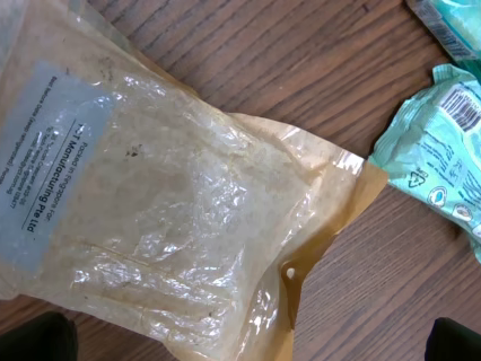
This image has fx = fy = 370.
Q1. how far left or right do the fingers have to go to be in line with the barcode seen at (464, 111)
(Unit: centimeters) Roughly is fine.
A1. 12 centimeters to the right

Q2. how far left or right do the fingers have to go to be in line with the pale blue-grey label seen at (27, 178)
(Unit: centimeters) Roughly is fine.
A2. 8 centimeters to the left

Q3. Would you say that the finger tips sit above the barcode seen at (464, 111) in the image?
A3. No

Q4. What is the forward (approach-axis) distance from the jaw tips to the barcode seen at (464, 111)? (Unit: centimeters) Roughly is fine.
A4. Approx. 13 centimeters

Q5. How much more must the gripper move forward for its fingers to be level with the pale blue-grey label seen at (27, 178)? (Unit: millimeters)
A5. Approx. 60 millimeters

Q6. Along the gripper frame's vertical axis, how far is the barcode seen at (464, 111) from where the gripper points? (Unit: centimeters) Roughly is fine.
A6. 3 centimeters up

